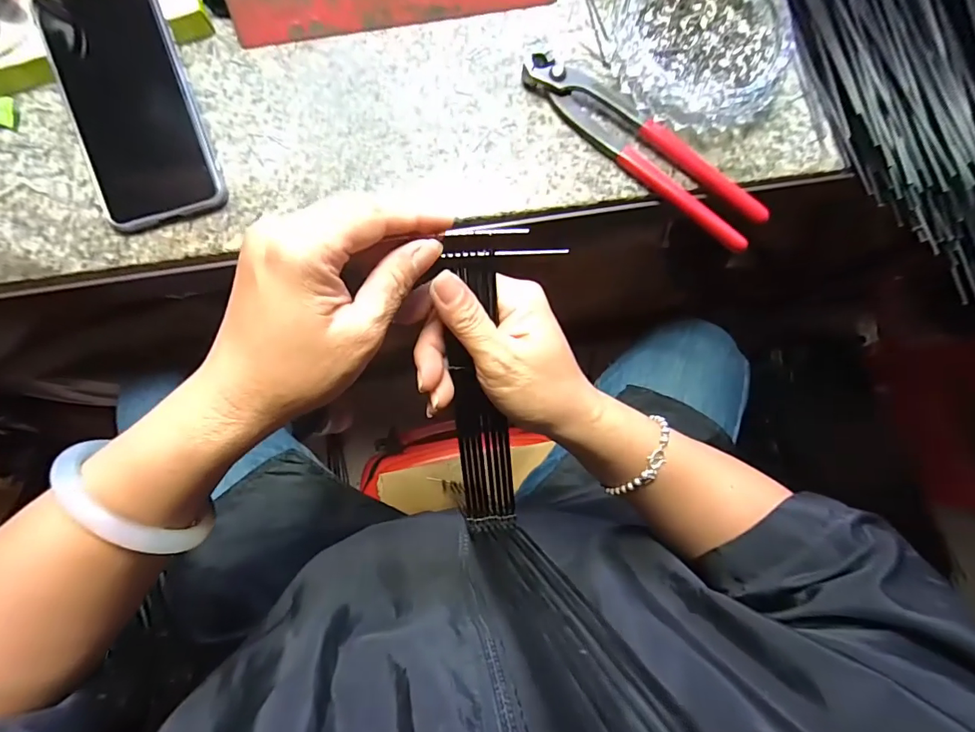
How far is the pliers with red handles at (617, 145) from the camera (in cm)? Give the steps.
Endpoints: (524, 63), (748, 243)
Physical span ≈ 20.4 cm
Span in pixels = √((748 − 524)² + (243 − 63)²) = 287 px
Focal length ≈ 470 px
Distance = focal length × physical span ÷ span in pixels = 470 × 20.4 ÷ 287 = 33.4 cm
